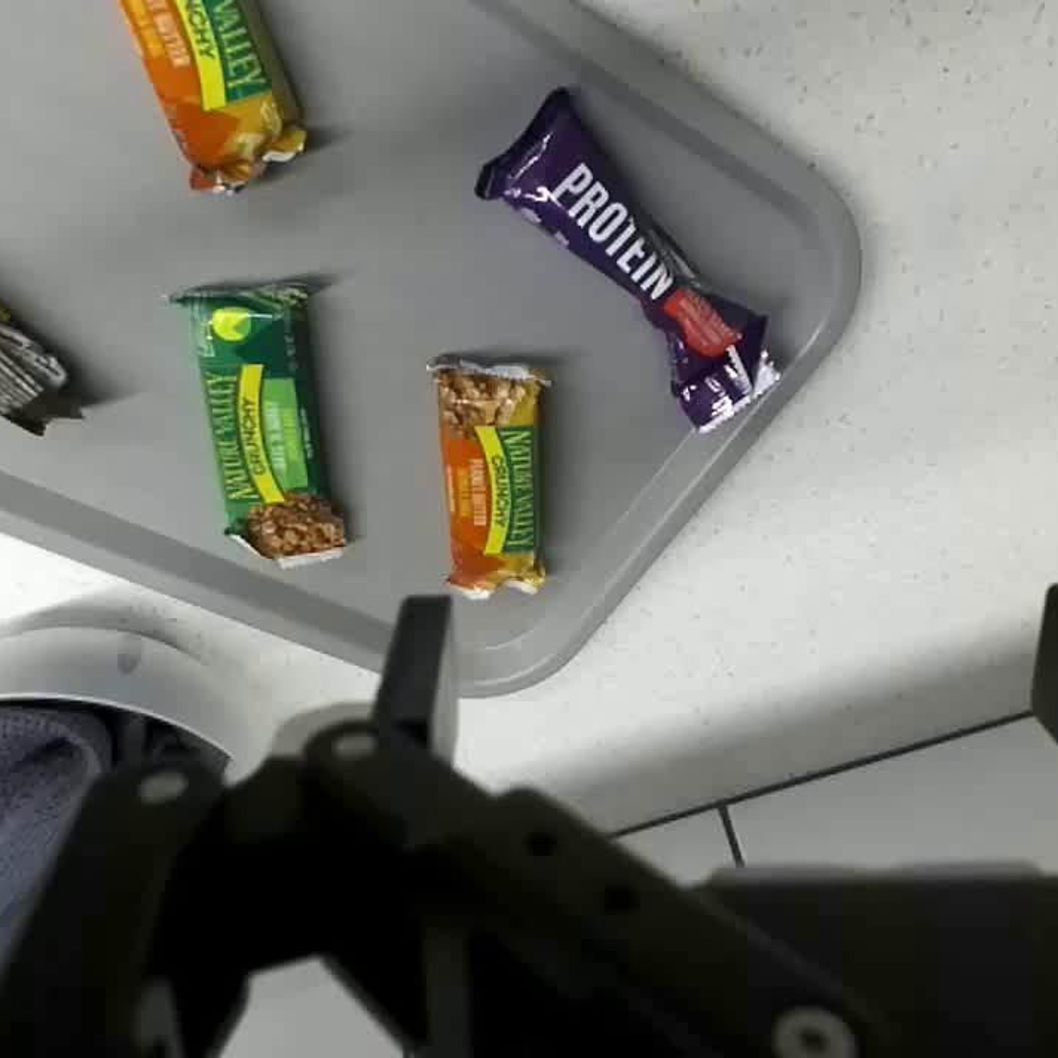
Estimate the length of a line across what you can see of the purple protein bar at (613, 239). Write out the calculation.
Real span ≈ 14.0 cm
Endpoints: (519, 139), (759, 394)
Span in the image = √((759 − 519)² + (394 − 139)²) = 350 px
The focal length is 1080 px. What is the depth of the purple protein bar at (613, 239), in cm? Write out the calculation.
Depth = focal length × real span ÷ span in the image = 1080 × 14.0 ÷ 350 = 43.2 cm
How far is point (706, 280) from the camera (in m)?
0.453
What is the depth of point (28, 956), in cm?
8.5
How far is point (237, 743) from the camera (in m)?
0.469
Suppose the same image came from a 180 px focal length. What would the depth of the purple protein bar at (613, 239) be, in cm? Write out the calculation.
Depth = focal length × real span ÷ span in the image = 180 × 14.0 ÷ 350 = 7.2 cm
